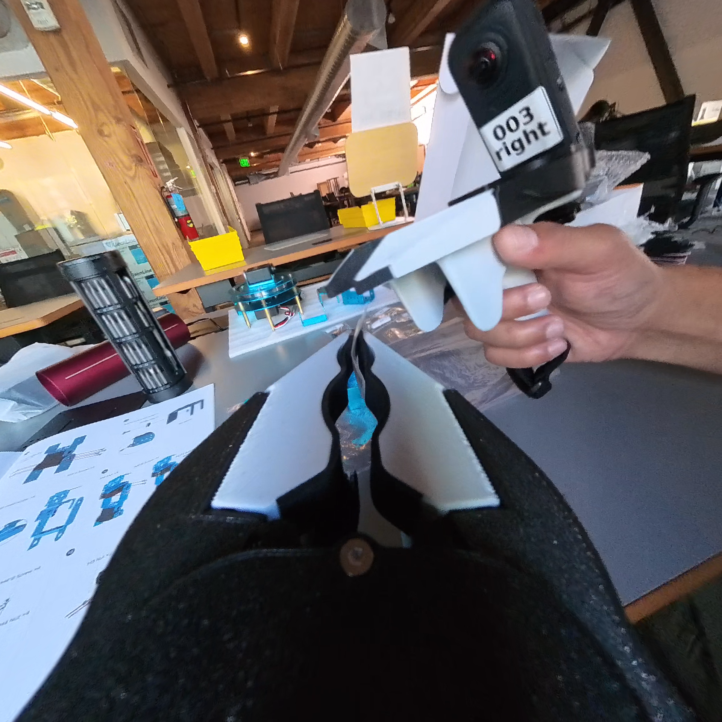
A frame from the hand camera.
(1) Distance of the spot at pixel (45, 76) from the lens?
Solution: 270.6 cm.
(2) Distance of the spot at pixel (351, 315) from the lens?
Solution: 51.7 cm.
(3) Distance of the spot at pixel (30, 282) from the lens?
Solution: 191.1 cm.
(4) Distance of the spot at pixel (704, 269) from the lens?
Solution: 18.3 cm.
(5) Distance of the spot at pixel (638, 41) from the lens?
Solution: 469.7 cm.
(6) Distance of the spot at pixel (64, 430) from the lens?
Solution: 37.2 cm.
